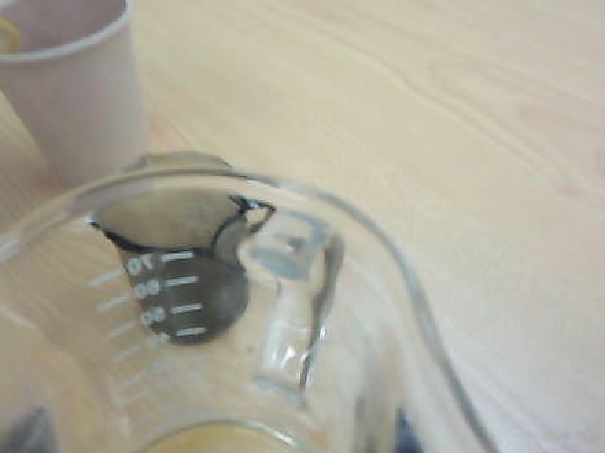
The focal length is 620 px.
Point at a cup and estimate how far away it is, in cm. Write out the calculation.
Position in the image: (69, 83)
Edge pixels: (4, 91), (136, 75)
Size in pixels = √((136 − 4)² + (91 − 75)²) = 133 px
Real size ≈ 6.1 cm
Distance from the camera = focal length × real size / size in pixels = 620 × 6.1 / 133 = 28.4 cm
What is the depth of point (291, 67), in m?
0.413
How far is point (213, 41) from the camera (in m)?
0.449
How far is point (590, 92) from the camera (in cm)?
36.0
